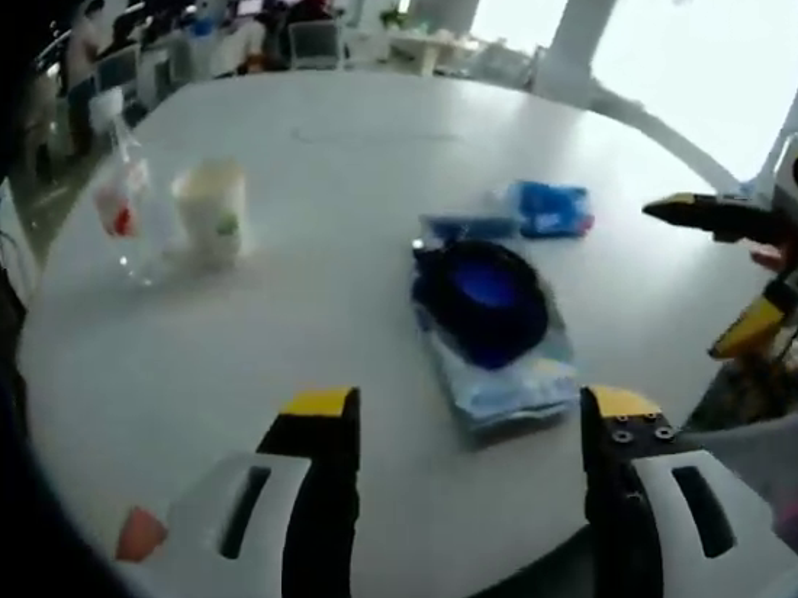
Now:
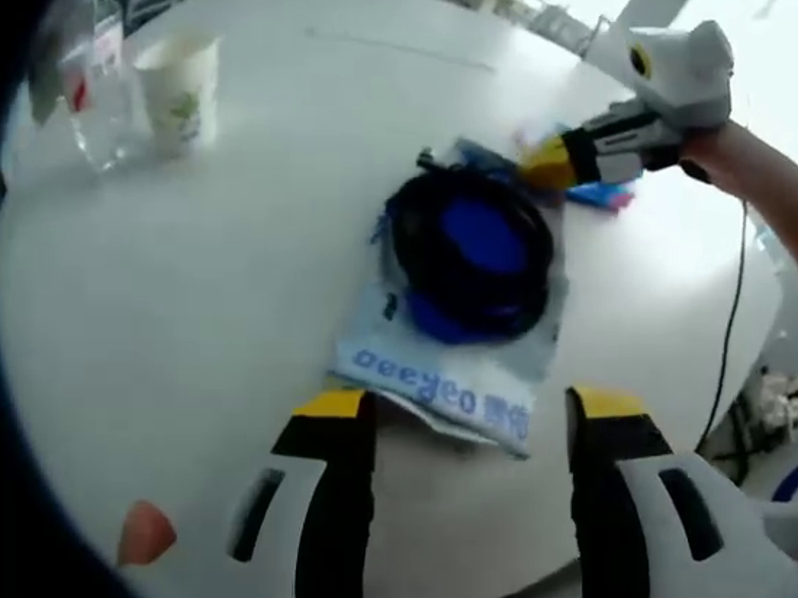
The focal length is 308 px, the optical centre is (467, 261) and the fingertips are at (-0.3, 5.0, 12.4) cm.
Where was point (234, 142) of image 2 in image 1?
[265, 248]
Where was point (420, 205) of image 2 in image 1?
[437, 273]
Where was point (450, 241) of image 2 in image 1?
[467, 295]
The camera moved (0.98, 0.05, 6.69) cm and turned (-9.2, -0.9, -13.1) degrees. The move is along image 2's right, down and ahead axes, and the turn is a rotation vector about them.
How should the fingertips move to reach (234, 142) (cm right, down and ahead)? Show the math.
Match in image 1: (265, 248)
Lens distortion: too large to triangulate
Estimated depth ≈ 17.0 cm
Right of the camera ≈ -17.6 cm
Down from the camera ≈ -8.9 cm
Offset = (right, down, depth) - fingertips = (-17.6, -8.9, 17.0) - (-0.3, 5.0, 12.4) = (-17.3, -13.9, 4.6) cm
Is that point where the fingertips would close? no
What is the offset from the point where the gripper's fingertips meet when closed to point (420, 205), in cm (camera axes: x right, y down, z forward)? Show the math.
Match in image 1: (437, 273)
Lens distortion: small
With the camera's turn undone = (437, 273) rotated by (9.2, 0.9, 13.1) degrees = (445, 217)
Disparity in x = 445 - 420 = 25 px
Pixels from centre = 445 - 467 = -22 px
Depth = (focal length × move right - pixels from centre × move ahead) / disparity = (308 × 0.98 - (-22) × 6.69) / 25 = (301.84 - (-147.18)) / 25 = 449.02 / 25 = 18.0 cm
Right of the camera ≈ -2.9 cm
Down from the camera ≈ -3.3 cm
Offset = (right, down, depth) - fingertips = (-2.9, -3.3, 18.0) - (-0.3, 5.0, 12.4) = (-2.6, -8.3, 5.6) cm
Is that point where the fingertips would close? no
